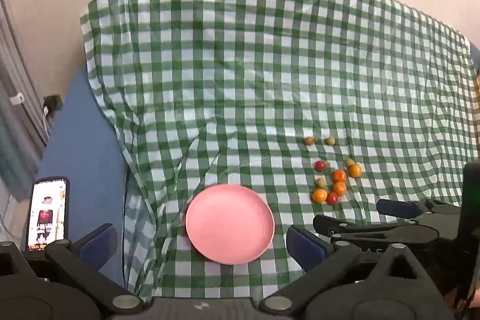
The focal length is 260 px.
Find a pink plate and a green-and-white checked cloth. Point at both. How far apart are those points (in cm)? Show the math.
Pink plate: at (228, 222), depth ≈ 57.4 cm
Green-and-white checked cloth: at (215, 65), depth ≈ 71.2 cm
Difference in the image plane ≈ 41.9 cm
Depth difference = 71.2 - 57.4 = 13.8 cm
Straight-line distance = sqrt(difference in the image plane^2 + depth difference^2) = sqrt(41.9^2 + 13.8^2) = 44.1 cm
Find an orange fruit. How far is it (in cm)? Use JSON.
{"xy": [319, 195], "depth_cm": 60.7}
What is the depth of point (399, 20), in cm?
64.9
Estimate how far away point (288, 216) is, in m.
0.59
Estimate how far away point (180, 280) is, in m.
0.48
